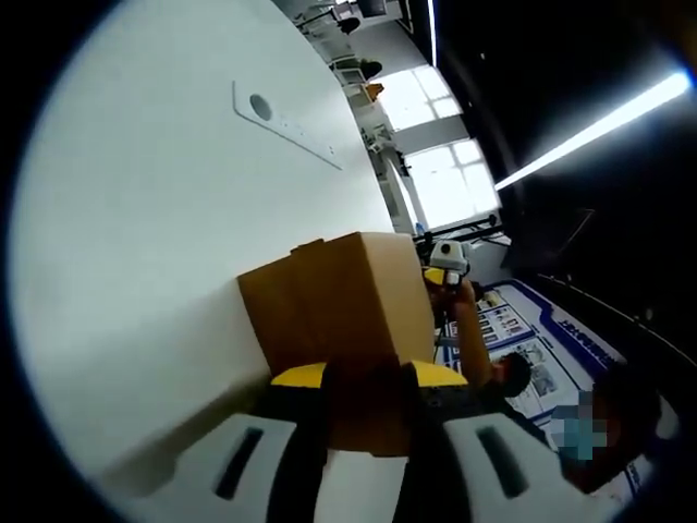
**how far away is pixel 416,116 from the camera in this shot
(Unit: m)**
4.13 m

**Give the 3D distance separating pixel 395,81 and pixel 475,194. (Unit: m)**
3.18 m

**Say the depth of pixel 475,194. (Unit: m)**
4.32 m

